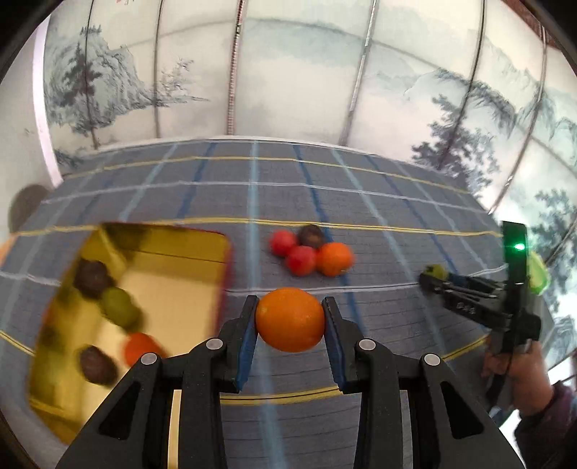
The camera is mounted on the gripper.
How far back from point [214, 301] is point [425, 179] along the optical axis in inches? 13.5 inches.
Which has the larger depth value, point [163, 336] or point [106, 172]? Point [106, 172] is further.
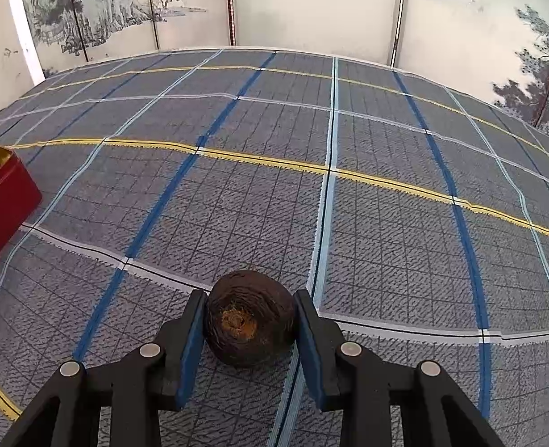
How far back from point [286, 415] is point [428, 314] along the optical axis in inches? 1.2 inches.
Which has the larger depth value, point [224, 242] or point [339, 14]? Point [339, 14] is further.
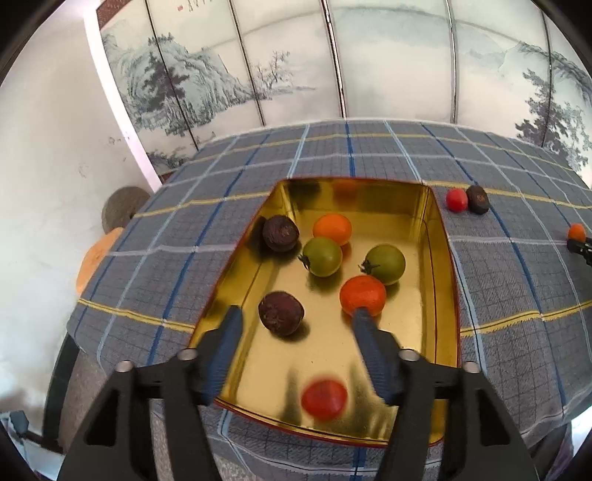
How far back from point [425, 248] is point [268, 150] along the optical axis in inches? 10.0 inches.
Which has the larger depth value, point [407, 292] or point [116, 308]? Point [116, 308] is further.
